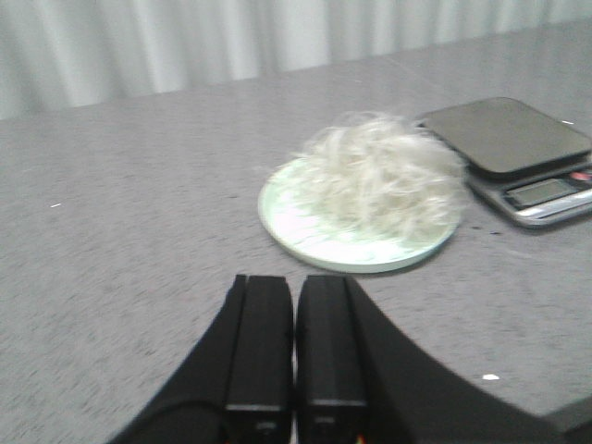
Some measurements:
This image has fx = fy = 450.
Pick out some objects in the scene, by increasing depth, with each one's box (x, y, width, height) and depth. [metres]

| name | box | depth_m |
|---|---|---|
| white shredded paper | [281, 113, 184, 128] | 0.383 |
| light green plate | [258, 161, 201, 112] | 0.407 |
| digital kitchen scale | [422, 98, 170, 130] | 0.437 |

